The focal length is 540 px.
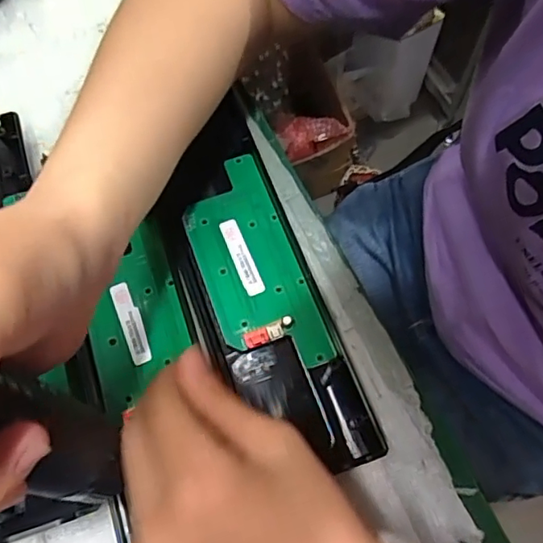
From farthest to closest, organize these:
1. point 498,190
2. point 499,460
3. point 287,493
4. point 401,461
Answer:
point 499,460
point 498,190
point 401,461
point 287,493

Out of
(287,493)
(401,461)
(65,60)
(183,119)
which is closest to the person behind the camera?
(287,493)

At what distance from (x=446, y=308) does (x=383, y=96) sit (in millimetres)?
783

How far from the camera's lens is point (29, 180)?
33.5 centimetres

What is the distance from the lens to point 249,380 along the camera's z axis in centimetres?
30.3

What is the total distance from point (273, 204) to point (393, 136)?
985 mm

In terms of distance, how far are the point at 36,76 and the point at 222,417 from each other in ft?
0.964

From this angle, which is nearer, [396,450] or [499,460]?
[396,450]

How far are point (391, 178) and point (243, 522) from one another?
44.0cm

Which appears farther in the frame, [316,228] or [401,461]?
[316,228]

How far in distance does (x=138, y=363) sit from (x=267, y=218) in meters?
0.112

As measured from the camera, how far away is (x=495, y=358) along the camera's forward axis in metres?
0.418

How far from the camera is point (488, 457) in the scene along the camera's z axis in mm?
437

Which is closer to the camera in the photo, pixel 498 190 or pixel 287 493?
pixel 287 493

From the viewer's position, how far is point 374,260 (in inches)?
19.21

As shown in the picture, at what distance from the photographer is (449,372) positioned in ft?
1.463

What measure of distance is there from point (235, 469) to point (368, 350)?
0.142 metres

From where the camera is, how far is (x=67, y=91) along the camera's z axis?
37.7 centimetres

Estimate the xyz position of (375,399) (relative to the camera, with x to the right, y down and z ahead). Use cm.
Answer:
(5.7, 7.1, 30.0)

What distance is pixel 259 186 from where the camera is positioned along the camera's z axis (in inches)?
13.22

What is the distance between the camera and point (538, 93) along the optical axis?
269 millimetres

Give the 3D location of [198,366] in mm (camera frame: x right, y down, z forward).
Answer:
(-31, 40, 229)

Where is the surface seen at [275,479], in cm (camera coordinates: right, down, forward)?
(0.1, 7.5, 19.4)
